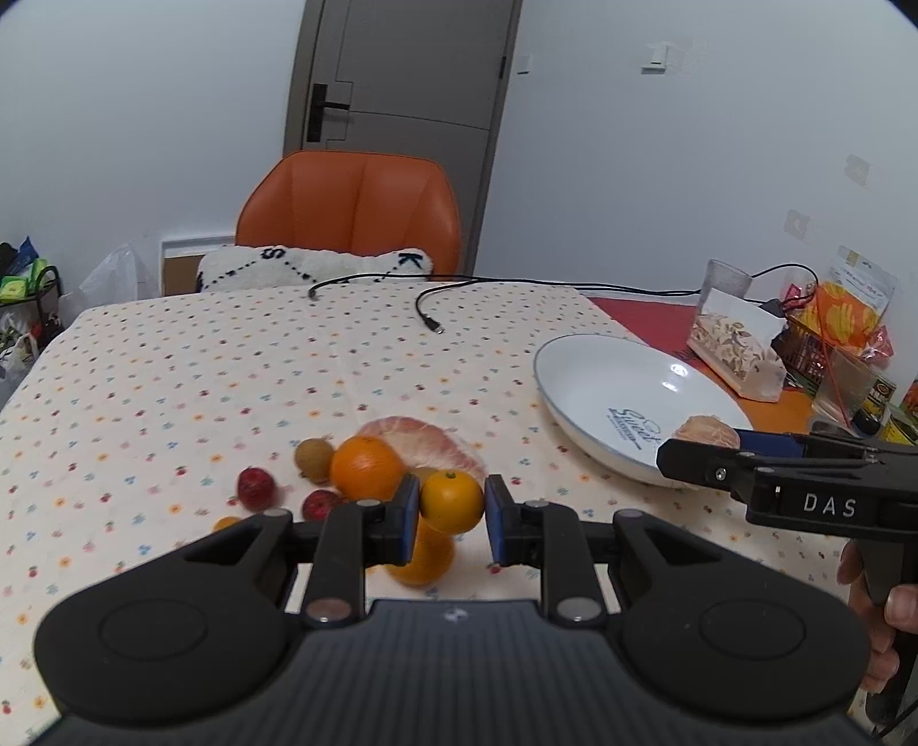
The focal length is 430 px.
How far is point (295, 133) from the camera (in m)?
1.327
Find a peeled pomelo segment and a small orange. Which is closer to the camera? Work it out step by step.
Peeled pomelo segment: pixel (428, 445), depth ≈ 26.5 cm
Small orange: pixel (452, 500), depth ≈ 14.4 cm
Compare the depths: 14.4 < 26.5
Answer: small orange
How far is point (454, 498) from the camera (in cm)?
14.4
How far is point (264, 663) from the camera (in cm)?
4.5
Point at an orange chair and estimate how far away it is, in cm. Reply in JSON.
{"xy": [350, 207], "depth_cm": 85.5}
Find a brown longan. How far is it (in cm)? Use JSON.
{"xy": [313, 458], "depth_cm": 23.8}
